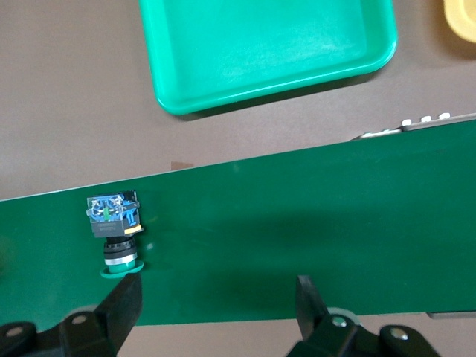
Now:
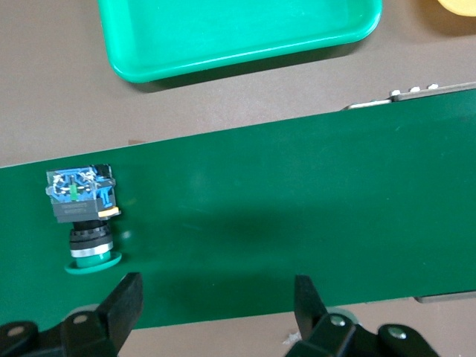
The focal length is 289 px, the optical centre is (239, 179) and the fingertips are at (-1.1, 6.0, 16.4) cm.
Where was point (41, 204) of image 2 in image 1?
[84, 221]
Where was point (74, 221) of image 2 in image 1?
[107, 236]
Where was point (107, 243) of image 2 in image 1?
[132, 254]
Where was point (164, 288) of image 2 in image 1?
[178, 292]
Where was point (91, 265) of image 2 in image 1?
[119, 272]
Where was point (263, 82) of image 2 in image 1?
[287, 109]
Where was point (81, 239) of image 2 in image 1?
[112, 251]
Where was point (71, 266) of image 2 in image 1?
[105, 272]
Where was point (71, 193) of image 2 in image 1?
[104, 214]
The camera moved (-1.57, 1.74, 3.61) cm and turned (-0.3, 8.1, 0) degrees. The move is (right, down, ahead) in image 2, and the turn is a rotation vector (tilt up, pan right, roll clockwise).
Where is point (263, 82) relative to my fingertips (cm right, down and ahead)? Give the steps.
Same point in image 1: (287, 109)
Lens distortion: small
Without the rotation = (287, 109) rotated by (0.3, -8.1, 0) degrees = (246, 108)
Disparity in y = 108 - 82 = 26 px
Pixels from centre = 108 - 179 = -71 px
Depth = (focal length × move down - pixels from centre × move ahead) / disparity = (289 × 1.74 - (-71) × 3.61) / 26 = (502.86 - (-256.31)) / 26 = 759.17 / 26 = 29.2 cm
Right of the camera = (x - centre x) × depth / focal length = (263 - 239) × 29.2 / 289 = 2.4 cm
Down from the camera = (y - centre y) × depth / focal length = (82 - 179) × 29.2 / 289 = -9.8 cm
Offset = (right, down, depth) - fingertips = (2.4, -9.8, 29.2) - (-1.1, 6.0, 16.4) = (3.5, -15.8, 12.8) cm
Between the fingers? no
